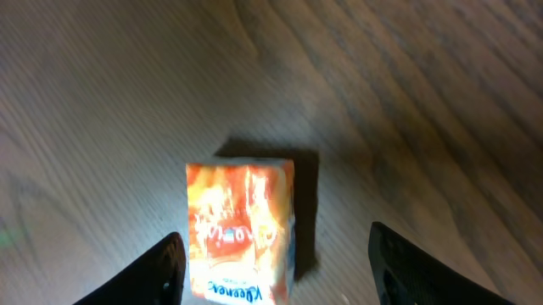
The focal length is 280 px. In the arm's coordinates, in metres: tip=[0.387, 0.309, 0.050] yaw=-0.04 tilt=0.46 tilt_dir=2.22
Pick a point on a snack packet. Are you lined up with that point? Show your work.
Snack packet: pixel (238, 186)
Spot straight below the gripper: (289, 224)
Error right in the picture ≈ -0.022 m
Error up in the picture ≈ 0.017 m
Picture right, in the arm's axes = (cos(yaw), sin(yaw)) = (cos(-0.04), sin(-0.04)) = (0.999, -0.040)
Picture up, in the arm's axes = (-sin(yaw), cos(yaw)) = (0.040, 0.999)
Move = error right × picture right + error up × picture up = -0.022 × (0.999, -0.040) + 0.017 × (0.040, 0.999) = (-0.021, 0.018) m
Target = tip + move = (0.387, 0.309) + (-0.021, 0.018) = (0.366, 0.327) m
Distance to move = √((-0.021)² + 0.018²) = 0.028 m
Lined up (within 0.02 m)? 0.028 ≥ 0.02, so no
